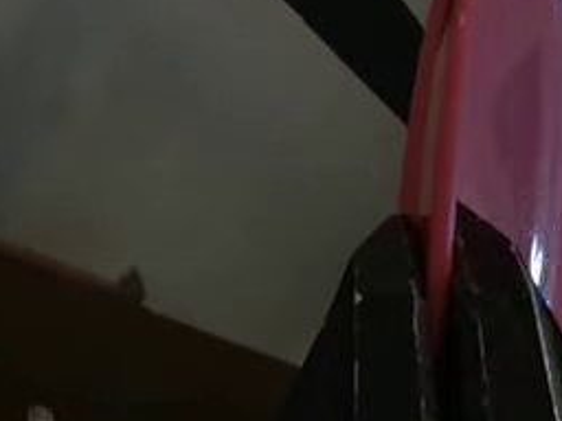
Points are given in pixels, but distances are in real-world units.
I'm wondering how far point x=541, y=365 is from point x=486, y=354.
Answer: 0.5 centimetres
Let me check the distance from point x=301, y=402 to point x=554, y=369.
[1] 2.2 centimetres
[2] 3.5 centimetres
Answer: 1
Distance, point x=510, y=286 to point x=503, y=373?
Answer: 1.1 centimetres
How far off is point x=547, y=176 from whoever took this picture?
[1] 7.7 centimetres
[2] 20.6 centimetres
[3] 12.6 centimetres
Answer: 2
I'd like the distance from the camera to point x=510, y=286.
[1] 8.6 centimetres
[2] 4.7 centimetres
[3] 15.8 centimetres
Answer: 1
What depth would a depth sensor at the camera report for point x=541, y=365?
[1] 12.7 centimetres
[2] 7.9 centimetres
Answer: 2
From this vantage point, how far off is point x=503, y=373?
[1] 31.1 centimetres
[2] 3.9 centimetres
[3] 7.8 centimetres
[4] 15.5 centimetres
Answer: 3
